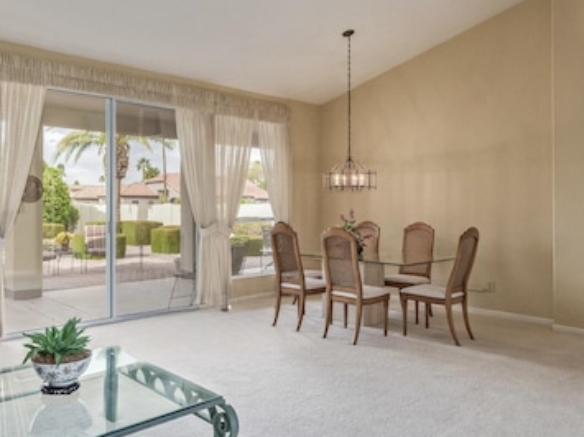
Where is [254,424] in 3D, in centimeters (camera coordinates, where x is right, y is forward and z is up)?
(-22, 271, -114)

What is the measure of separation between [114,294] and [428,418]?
3.36 meters

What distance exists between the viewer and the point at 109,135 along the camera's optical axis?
4.87 meters

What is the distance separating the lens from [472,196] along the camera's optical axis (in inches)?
229

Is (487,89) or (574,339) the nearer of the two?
(574,339)

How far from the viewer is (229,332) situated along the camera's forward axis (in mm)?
4661

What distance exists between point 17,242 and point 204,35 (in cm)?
262

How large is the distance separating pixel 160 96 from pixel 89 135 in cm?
91

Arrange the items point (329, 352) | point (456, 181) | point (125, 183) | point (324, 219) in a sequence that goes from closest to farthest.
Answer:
point (329, 352) < point (125, 183) < point (456, 181) < point (324, 219)

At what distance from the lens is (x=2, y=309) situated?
400cm

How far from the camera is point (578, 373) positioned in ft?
12.6

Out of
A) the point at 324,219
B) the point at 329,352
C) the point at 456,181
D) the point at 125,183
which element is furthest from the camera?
the point at 324,219

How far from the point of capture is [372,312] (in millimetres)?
5122

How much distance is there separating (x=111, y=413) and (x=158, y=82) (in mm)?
4016

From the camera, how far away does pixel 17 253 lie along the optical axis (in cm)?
421

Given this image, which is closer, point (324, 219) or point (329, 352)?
point (329, 352)

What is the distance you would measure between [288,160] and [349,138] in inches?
32.8

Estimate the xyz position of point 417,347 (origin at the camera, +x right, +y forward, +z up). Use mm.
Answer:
(1034, 4369, -1101)

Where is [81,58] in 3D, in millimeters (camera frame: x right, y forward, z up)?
(-2067, 4554, 1572)

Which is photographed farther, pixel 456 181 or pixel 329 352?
pixel 456 181

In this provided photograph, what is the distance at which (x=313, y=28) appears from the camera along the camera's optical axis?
16.3 ft

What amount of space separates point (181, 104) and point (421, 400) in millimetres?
3845

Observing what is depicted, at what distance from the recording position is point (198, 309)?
18.4 feet
